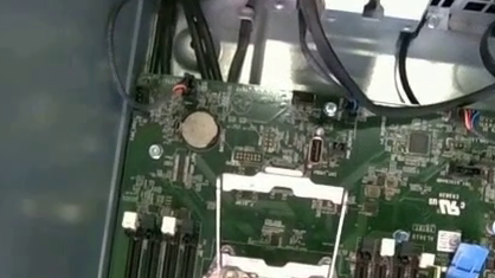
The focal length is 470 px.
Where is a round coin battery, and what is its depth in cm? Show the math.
Location: (197, 128)
Edges: (190, 112), (208, 148)
Size in pixels = sqrt((208 - 190)^2 + (148 - 112)^2) = 40 px
Real size ≈ 2.2 cm
Depth = focal length * real size / size in pixels = 470 * 2.2 / 40 = 25.9 cm
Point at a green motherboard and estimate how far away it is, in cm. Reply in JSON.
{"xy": [450, 175], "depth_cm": 26.4}
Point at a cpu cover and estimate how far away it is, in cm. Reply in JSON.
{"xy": [278, 183], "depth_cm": 26.1}
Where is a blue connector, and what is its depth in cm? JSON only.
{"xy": [468, 269], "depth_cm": 25.7}
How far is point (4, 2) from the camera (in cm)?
13.9
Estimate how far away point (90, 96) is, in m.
0.22
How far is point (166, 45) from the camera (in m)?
0.28
